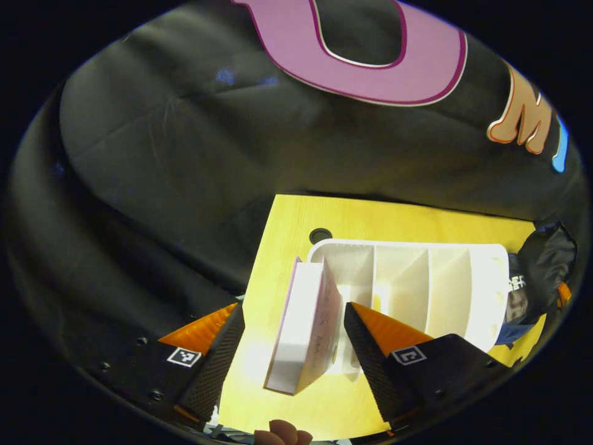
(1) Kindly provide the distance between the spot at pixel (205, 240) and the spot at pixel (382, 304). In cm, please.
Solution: 45.4 centimetres.
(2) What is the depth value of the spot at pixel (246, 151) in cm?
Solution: 38.7 centimetres.
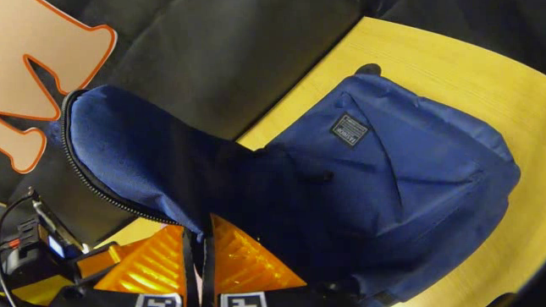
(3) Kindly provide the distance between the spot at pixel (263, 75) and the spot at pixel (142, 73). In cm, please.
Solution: 22.4 centimetres.
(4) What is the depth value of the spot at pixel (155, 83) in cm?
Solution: 40.6 centimetres.
